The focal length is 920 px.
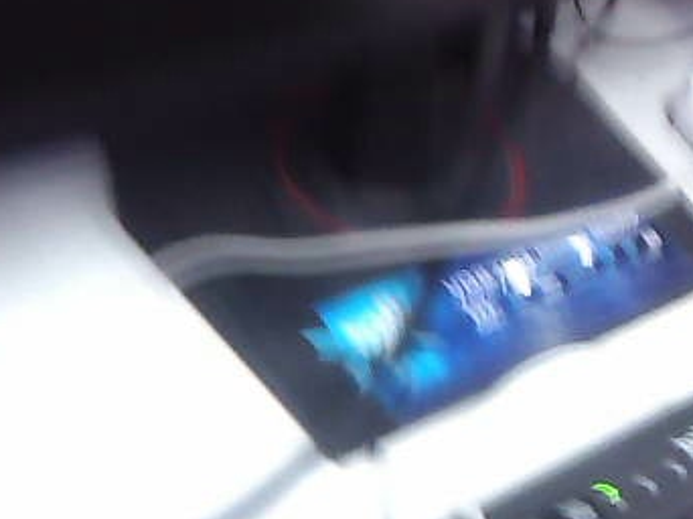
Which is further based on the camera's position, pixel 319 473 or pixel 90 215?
pixel 90 215

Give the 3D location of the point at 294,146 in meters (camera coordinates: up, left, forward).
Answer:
(0.053, 0.025, 0.443)

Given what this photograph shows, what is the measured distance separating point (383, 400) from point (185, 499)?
0.287 ft

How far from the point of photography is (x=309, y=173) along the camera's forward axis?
0.43 metres

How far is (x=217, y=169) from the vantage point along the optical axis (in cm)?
42.6

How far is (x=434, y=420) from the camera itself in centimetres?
36.2

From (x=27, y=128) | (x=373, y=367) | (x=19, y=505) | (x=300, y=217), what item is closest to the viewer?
(x=27, y=128)

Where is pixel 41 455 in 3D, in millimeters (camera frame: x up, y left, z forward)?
(-71, 112, 329)

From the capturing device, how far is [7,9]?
212 millimetres

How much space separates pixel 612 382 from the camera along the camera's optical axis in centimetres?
39.4

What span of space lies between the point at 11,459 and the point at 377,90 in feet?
0.68

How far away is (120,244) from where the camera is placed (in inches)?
15.89

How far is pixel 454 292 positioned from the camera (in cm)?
40.4

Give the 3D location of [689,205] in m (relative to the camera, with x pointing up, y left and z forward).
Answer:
(0.026, -0.173, 0.477)

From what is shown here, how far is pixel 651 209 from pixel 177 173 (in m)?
0.23

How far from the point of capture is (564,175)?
0.47 m

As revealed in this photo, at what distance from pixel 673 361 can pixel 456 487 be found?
5.06 inches

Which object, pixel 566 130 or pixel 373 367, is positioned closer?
pixel 373 367

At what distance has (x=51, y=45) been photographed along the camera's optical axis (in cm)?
22.7

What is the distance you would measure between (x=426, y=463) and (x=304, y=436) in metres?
0.05

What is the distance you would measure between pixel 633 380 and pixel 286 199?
0.17 meters

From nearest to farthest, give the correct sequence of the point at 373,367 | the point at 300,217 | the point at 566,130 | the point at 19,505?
the point at 19,505 < the point at 373,367 < the point at 300,217 < the point at 566,130

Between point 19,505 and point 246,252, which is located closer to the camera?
point 19,505
